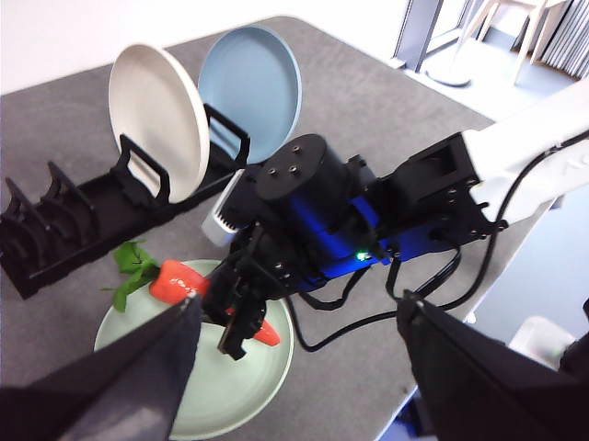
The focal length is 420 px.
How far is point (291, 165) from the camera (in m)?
0.282
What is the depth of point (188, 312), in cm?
11.5
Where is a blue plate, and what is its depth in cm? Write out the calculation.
Location: (250, 75)
Edge pixels: (220, 39), (289, 134)
Size in pixels = √((289 − 220)² + (134 − 39)²) = 117 px
Real size ≈ 18.4 cm
Depth = focal length × real size / size in pixels = 420 × 18.4 / 117 = 66.1 cm
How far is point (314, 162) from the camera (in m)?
0.270
